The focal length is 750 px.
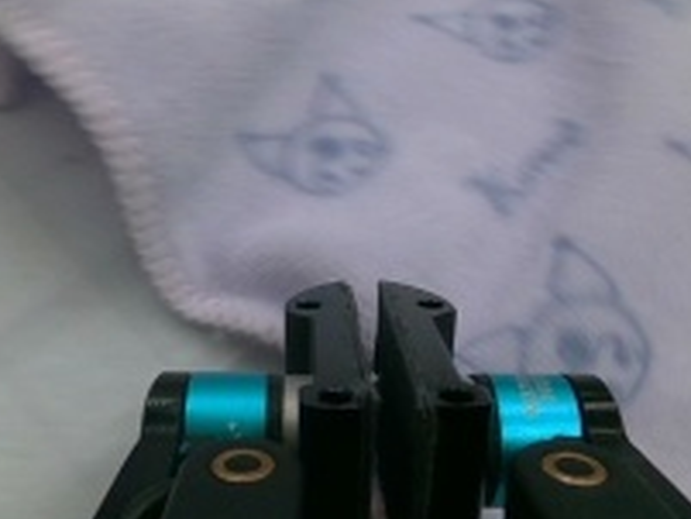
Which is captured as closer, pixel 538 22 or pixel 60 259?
pixel 60 259

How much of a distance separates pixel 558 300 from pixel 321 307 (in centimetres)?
5.5

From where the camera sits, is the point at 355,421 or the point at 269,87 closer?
the point at 355,421

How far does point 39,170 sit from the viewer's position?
13.2 centimetres

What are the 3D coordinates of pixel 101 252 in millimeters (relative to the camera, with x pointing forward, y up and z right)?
(123, 1, -41)

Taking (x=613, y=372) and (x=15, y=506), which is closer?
(x=15, y=506)

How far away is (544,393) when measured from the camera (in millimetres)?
82

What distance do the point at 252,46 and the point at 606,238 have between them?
7.1 centimetres

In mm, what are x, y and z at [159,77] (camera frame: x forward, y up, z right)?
(109, 26, -27)

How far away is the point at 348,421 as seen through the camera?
74mm

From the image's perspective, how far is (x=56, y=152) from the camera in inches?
5.31

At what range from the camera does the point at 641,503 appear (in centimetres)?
6.7

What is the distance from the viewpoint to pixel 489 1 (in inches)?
6.66

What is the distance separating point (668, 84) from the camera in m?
0.16

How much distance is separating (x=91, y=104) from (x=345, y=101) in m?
0.05

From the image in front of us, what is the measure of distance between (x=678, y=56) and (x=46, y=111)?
0.13 metres

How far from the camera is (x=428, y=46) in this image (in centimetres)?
15.8
